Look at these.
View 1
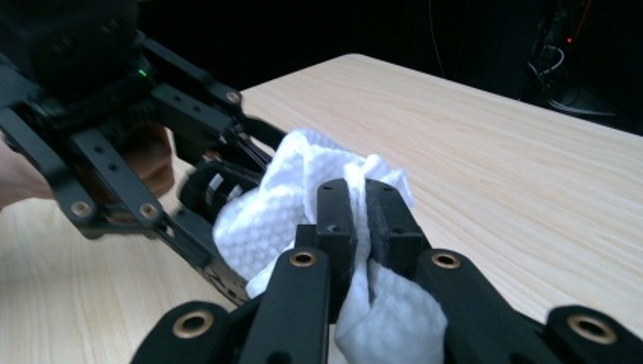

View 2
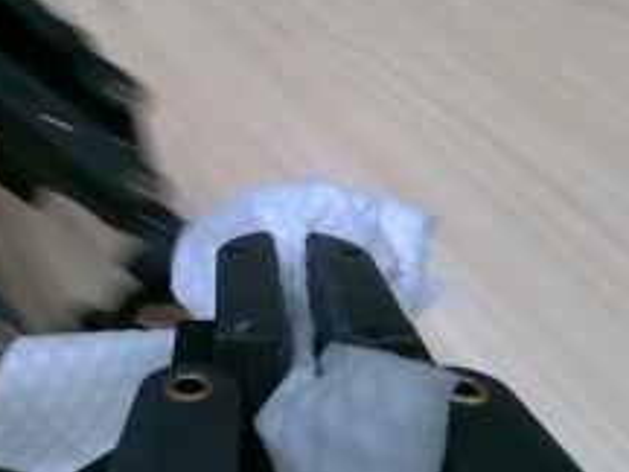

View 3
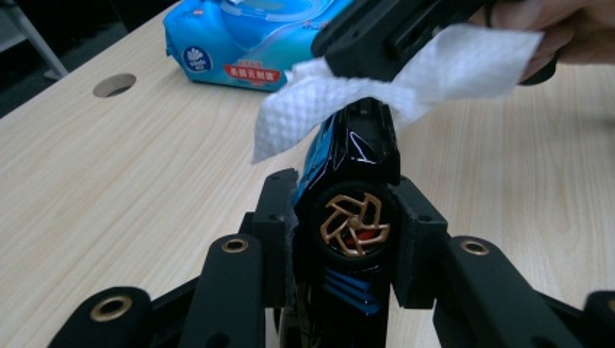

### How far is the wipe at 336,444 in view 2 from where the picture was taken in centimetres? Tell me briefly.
I'd estimate 6.2 cm.

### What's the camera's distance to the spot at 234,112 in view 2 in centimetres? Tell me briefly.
Close to 25.9 cm.

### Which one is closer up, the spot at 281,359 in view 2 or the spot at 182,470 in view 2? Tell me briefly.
The spot at 182,470 in view 2 is the nearer one.

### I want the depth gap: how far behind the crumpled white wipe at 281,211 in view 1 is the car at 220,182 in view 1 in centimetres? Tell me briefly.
The gap is 3.7 cm.

